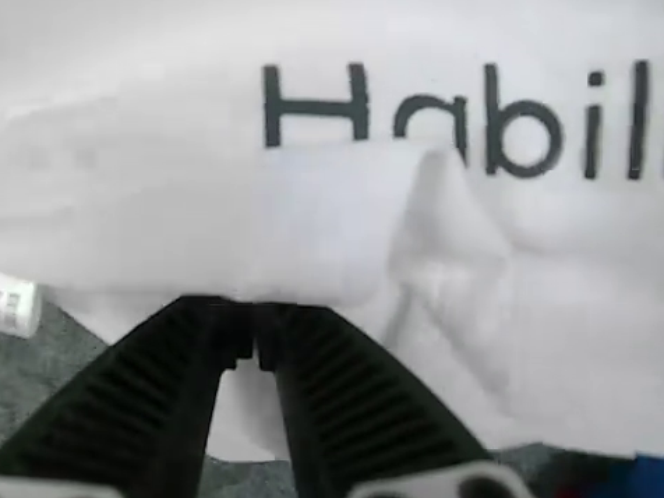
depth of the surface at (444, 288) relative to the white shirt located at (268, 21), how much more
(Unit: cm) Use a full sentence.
Seen from the camera, the surface at (444, 288) lies further off than the white shirt located at (268, 21) by about 2 centimetres.
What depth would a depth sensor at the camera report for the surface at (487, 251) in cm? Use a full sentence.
The surface at (487, 251) appears at a camera distance of 13 centimetres.
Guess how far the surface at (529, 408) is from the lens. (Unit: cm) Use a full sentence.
Seen from the camera, the surface at (529, 408) lies at a depth of 14 centimetres.
